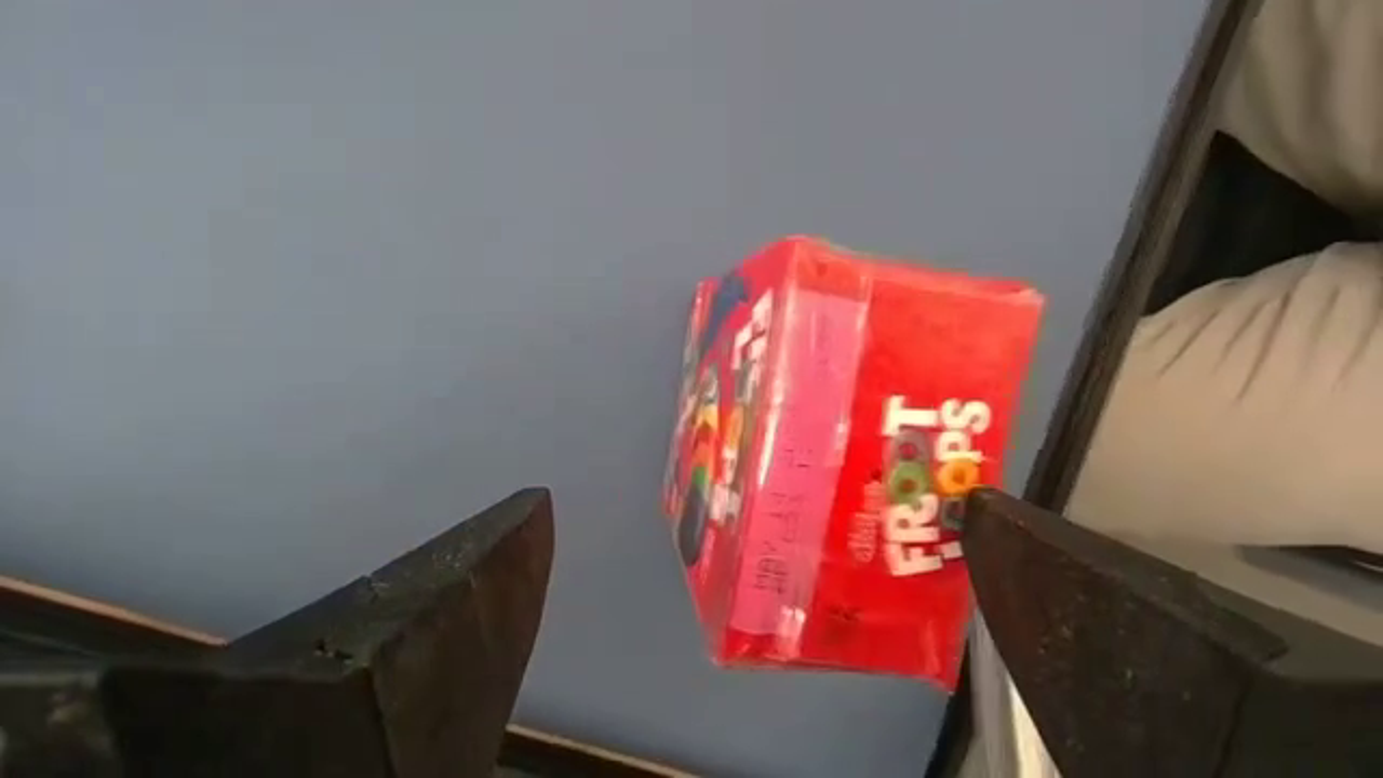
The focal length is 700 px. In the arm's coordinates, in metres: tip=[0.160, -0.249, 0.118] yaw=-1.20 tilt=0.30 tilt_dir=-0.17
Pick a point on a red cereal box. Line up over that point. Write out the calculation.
Red cereal box: at (856, 353)
Going straight down, the gripper lands at: (762, 517)
Gap right in the picture ≈ 0.015 m
Gap up in the picture ≈ 0.025 m
Picture right, in the arm's axes = (cos(yaw), sin(yaw)) = (cos(-1.20), sin(-1.20)) = (0.362, -0.932)
Picture up, in the arm's axes = (-sin(yaw), cos(yaw)) = (0.932, 0.362)
Move = gap right × picture right + gap up × picture up = 0.015 × (0.362, -0.932) + 0.025 × (0.932, 0.362) = (0.029, -0.005) m
Goal = tip + move = (0.160, -0.249) + (0.029, -0.005) = (0.189, -0.254) m
Distance to move = √(0.029² + (-0.005)²) = 0.029 m
Lined up before moving (within 0.02 m)? 0.029 ≥ 0.02, so no
